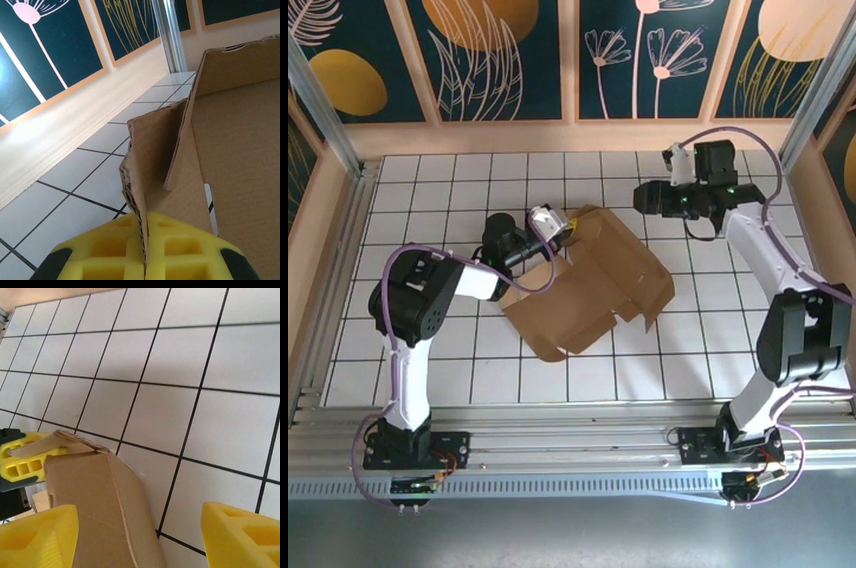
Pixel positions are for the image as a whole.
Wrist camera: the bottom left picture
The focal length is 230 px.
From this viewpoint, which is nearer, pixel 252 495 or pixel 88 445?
pixel 88 445

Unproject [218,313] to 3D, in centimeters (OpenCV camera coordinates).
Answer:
(11.6, -17.0, 34.5)

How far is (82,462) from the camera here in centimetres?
17.1

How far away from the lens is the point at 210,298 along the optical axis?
0.359m

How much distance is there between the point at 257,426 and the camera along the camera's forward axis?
0.276m

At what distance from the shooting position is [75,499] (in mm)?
158

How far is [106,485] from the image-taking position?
16.4cm

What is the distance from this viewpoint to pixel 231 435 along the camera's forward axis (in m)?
0.286

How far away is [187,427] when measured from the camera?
0.316 meters

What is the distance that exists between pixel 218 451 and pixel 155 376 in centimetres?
15.1

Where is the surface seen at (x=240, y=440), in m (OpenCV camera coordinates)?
(0.121, 0.015, 0.280)

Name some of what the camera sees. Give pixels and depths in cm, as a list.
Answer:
- box [99,498]: 16.0 cm

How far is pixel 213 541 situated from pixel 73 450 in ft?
0.543

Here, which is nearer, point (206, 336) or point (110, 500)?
point (110, 500)

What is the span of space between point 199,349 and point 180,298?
11.1cm

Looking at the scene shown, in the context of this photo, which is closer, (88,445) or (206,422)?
(88,445)

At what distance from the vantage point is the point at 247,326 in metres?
0.319

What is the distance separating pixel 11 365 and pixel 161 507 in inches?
20.62
